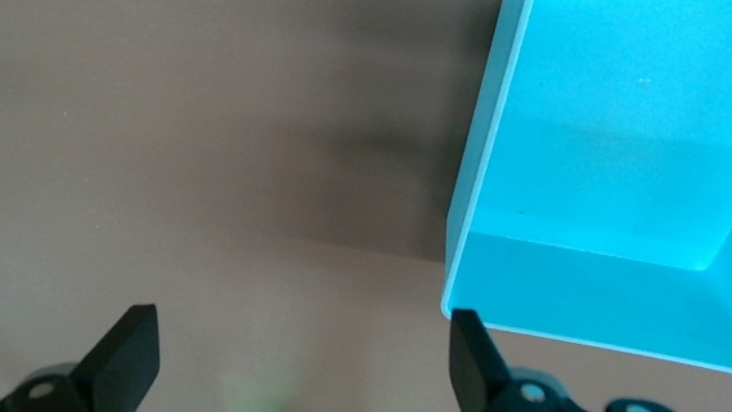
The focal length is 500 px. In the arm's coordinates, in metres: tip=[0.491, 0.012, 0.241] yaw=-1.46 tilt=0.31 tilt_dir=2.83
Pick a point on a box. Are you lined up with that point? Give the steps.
Box: at (600, 218)
Where the gripper would land: (364, 95)
Error right in the picture ~ 0.191 m
Error up in the picture ~ -0.099 m
Picture right, in the arm's axes = (cos(yaw), sin(yaw)) = (cos(-1.46), sin(-1.46)) = (0.111, -0.994)
Picture up, in the arm's axes = (-sin(yaw), cos(yaw)) = (0.994, 0.111)
Move = error right * picture right + error up * picture up = 0.191 * (0.111, -0.994) + (-0.099) * (0.994, 0.111) = (-0.077, -0.201) m
New position = tip + move = (0.491, 0.012) + (-0.077, -0.201) = (0.414, -0.189) m
Length of the move = sqrt((-0.077)**2 + (-0.201)**2) = 0.215 m
Lined up (within 0.02 m)? 0.215 >= 0.02, so no
